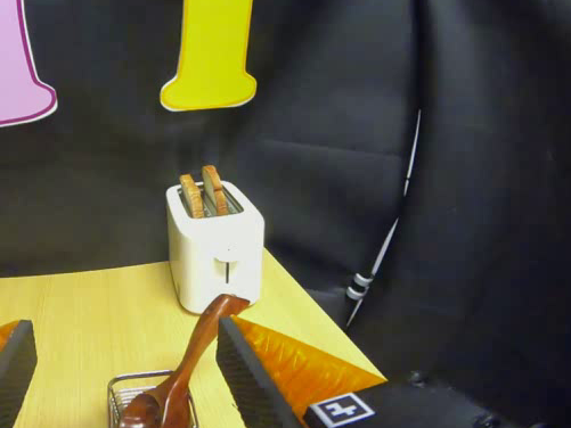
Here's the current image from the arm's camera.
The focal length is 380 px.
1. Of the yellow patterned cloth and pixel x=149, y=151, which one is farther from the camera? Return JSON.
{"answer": null}
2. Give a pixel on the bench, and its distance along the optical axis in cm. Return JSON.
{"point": [64, 320], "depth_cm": 46.5}
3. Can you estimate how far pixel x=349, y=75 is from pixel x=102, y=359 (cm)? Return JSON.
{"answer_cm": 63.0}
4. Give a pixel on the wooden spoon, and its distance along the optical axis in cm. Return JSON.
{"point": [178, 377], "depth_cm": 30.0}
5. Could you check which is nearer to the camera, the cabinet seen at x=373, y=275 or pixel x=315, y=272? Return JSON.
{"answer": null}
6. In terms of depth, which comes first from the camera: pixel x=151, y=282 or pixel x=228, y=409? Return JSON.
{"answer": "pixel x=228, y=409"}
